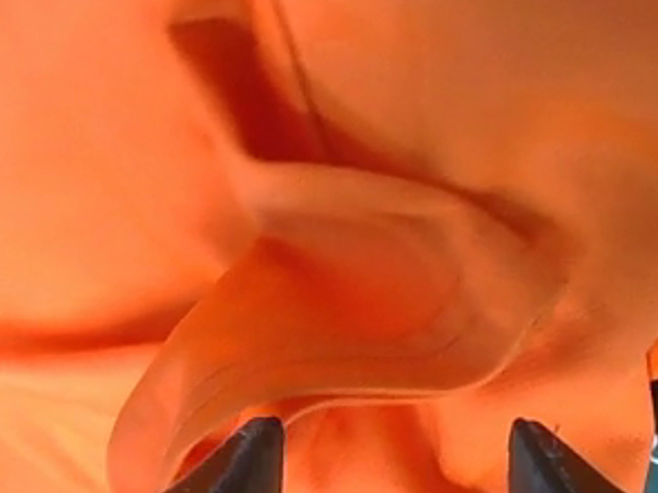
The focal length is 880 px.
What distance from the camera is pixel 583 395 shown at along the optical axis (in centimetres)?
17.4

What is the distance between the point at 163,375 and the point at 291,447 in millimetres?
34

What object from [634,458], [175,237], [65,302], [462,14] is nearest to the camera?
[462,14]

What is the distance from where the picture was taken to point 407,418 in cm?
20.0

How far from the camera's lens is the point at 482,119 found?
145 millimetres

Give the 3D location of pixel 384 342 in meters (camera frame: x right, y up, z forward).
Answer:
(0.011, -0.019, 0.169)

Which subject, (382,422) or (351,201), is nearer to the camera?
(351,201)

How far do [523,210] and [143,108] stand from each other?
0.088 metres

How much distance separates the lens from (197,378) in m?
0.179

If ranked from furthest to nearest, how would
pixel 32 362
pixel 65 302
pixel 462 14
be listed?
pixel 32 362, pixel 65 302, pixel 462 14

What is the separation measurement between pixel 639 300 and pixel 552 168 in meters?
0.029

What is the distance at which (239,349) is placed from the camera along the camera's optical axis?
180 millimetres

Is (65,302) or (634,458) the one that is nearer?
(634,458)

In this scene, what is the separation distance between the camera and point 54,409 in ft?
1.085

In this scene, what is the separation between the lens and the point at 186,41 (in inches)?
6.88

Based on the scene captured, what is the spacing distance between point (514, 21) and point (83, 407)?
22.6 cm

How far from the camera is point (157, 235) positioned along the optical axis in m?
0.237

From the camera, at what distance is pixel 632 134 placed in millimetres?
133

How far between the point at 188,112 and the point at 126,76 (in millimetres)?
15

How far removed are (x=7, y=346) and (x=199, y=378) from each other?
5.95 inches

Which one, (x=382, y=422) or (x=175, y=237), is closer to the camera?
(x=382, y=422)

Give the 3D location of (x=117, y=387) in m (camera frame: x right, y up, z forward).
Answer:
(-0.067, -0.045, 0.282)

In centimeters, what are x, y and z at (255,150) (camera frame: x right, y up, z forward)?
(-1.4, 1.9, 17.8)
